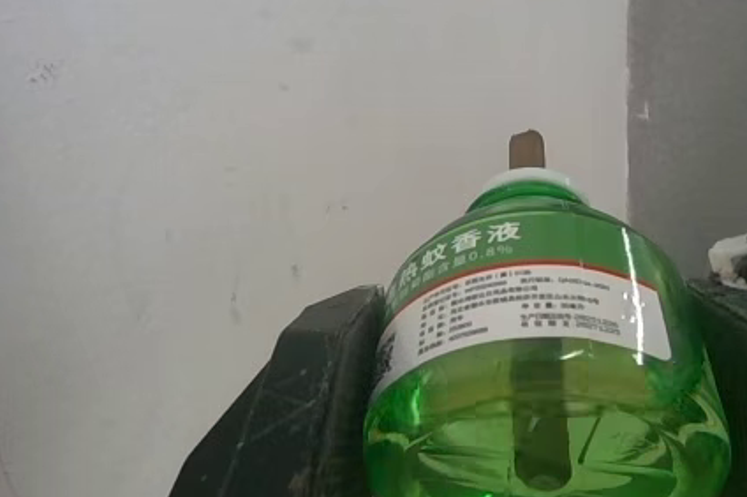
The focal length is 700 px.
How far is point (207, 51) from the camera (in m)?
0.20
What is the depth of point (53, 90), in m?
0.16
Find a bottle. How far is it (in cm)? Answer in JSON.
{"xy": [543, 416], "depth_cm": 7.0}
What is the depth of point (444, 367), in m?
0.07
